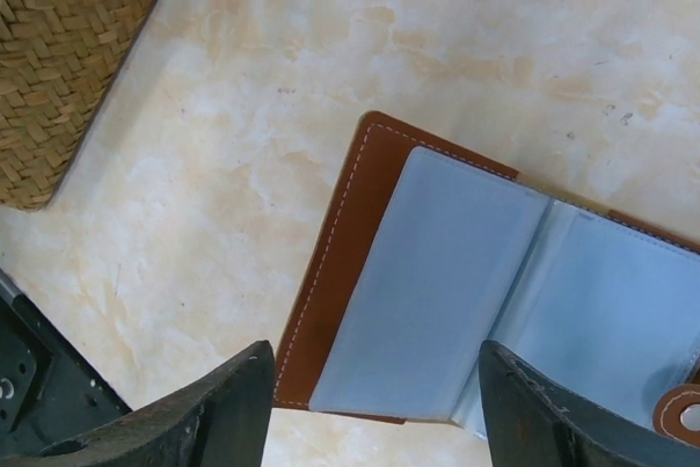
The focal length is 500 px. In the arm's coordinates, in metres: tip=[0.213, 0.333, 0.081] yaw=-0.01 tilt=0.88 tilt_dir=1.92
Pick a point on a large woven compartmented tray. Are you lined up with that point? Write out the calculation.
Large woven compartmented tray: at (8, 60)
Where the gripper would land if lowered vertically: (398, 340)
Error right in the picture ≈ -0.183 m
Error up in the picture ≈ 0.113 m
Picture right, in the arm's axes = (cos(yaw), sin(yaw)) = (cos(-0.01), sin(-0.01)) = (1.000, -0.010)
Picture up, in the arm's axes = (-sin(yaw), cos(yaw)) = (0.010, 1.000)
Move = error right × picture right + error up × picture up = -0.183 × (1.000, -0.010) + 0.113 × (0.010, 1.000) = (-0.182, 0.115) m
Goal = tip + move = (0.213, 0.333) + (-0.182, 0.115) = (0.031, 0.448) m
Distance to move = √((-0.182)² + 0.115²) = 0.215 m
Lined up (within 0.02 m)? 0.215 ≥ 0.02, so no
